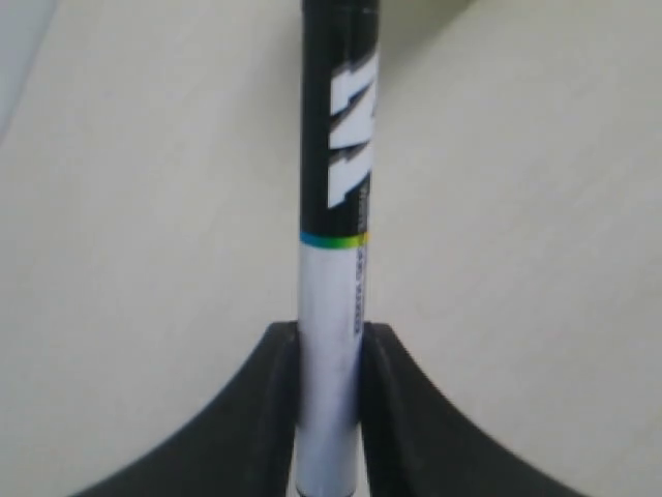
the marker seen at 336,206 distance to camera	9.3 cm.
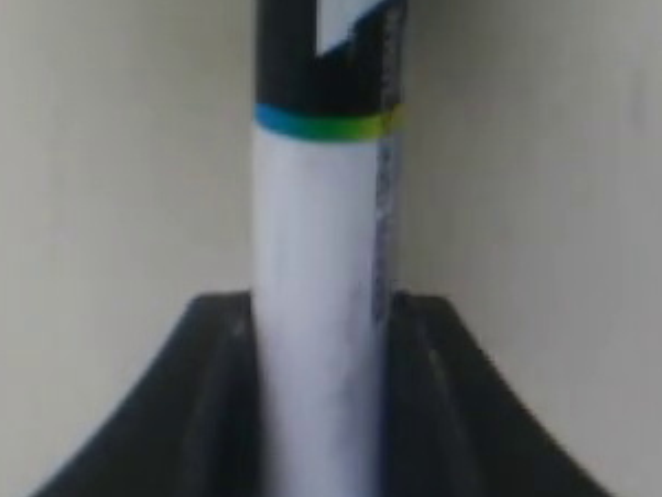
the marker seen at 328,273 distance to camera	10.0 cm.
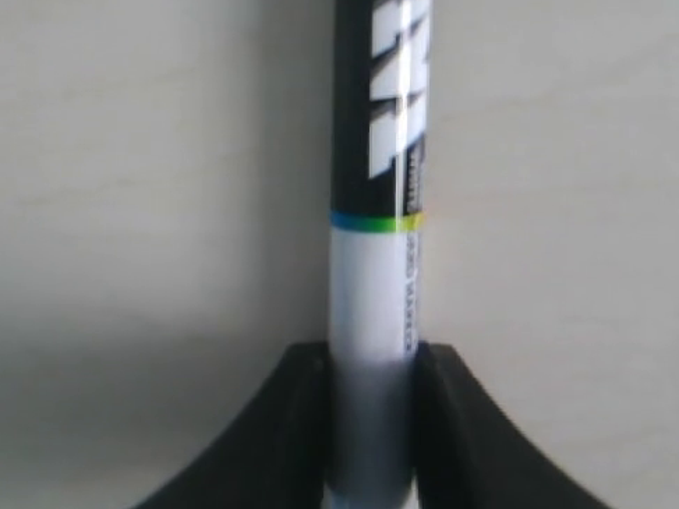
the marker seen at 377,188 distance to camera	9.8 cm.
